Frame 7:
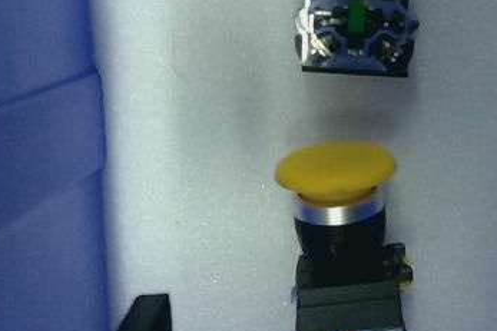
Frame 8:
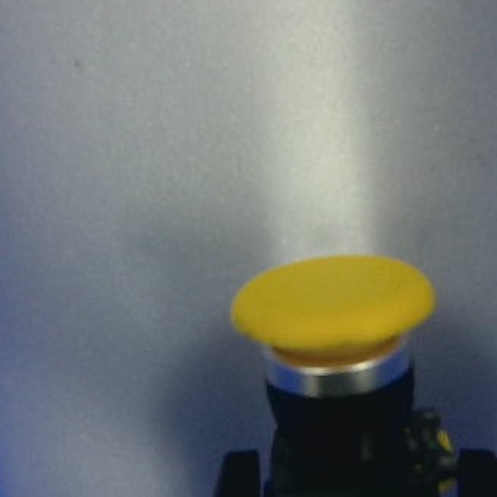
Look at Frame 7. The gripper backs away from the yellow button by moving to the right.
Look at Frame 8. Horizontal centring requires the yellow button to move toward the left.
